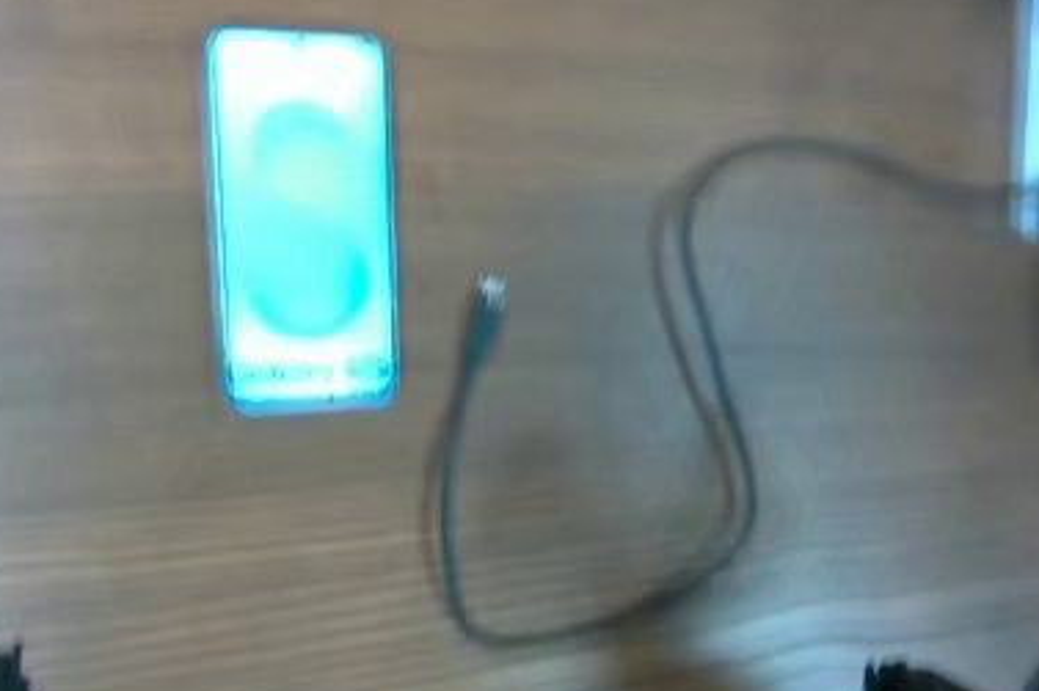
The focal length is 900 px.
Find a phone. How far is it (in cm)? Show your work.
Location: (304, 249)
Edges: (297, 32), (307, 409)
Apparent size = √((307 − 297)² + (409 − 32)²) = 377 px
Actual size ≈ 15.5 cm
Distance from the camera = focal length × actual size / apparent size = 900 × 15.5 / 377 = 37.0 cm
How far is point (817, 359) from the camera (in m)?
0.47
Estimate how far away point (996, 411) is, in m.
0.52
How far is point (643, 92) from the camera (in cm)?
42.3
